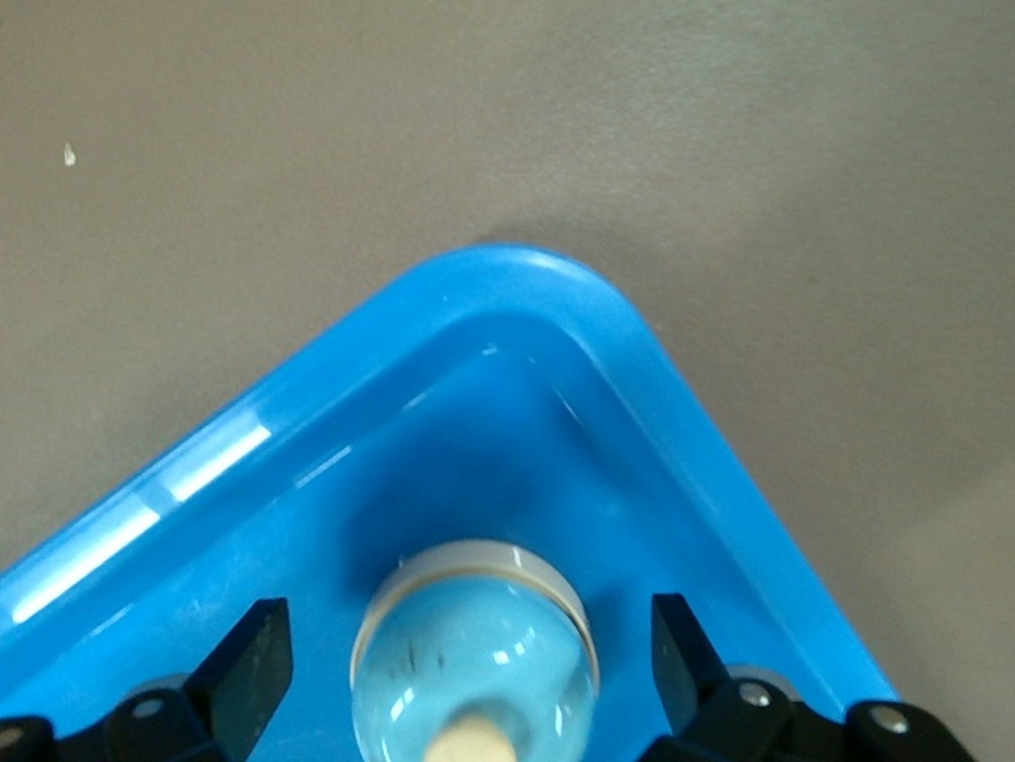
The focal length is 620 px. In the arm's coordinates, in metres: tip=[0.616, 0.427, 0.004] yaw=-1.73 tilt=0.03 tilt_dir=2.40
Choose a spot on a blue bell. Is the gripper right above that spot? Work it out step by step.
Blue bell: pixel (474, 667)
Going straight down, the gripper lands at: (471, 607)
Offset right in the image ≈ 0.003 m
Offset up in the image ≈ 0.002 m
Image right, in the arm's axes = (cos(yaw), sin(yaw)) = (cos(-1.73), sin(-1.73)) = (-0.159, -0.987)
Image up, in the arm's axes = (-sin(yaw), cos(yaw)) = (0.987, -0.159)
Move = offset right * image right + offset up * image up = 0.003 * (-0.159, -0.987) + 0.002 * (0.987, -0.159) = (0.001, -0.003) m
Target = tip + move = (0.616, 0.427) + (0.001, -0.003) = (0.617, 0.424) m
Distance to move = sqrt(0.001^2 + (-0.003)^2) = 0.003 m
Lined up (within 0.02 m)? 0.003 < 0.02, so yes
